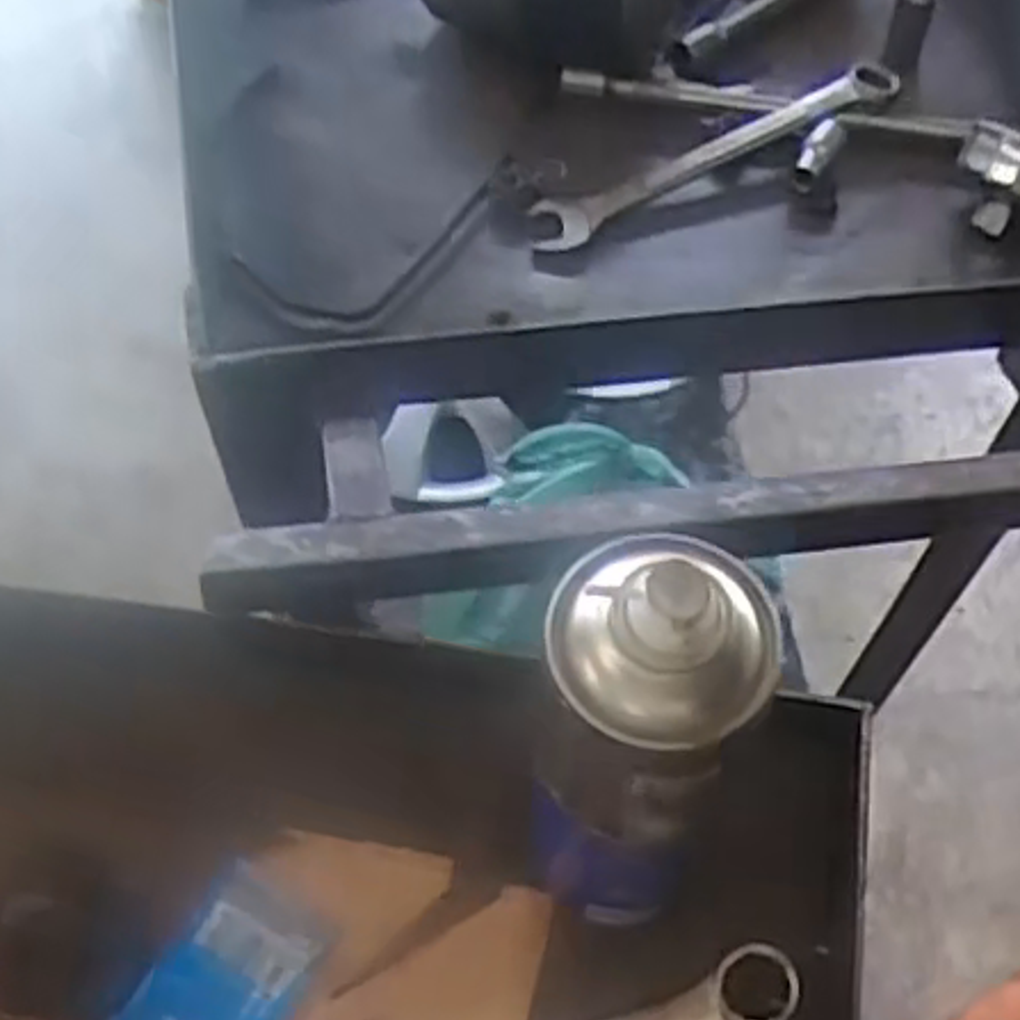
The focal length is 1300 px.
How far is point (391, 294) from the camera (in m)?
0.64
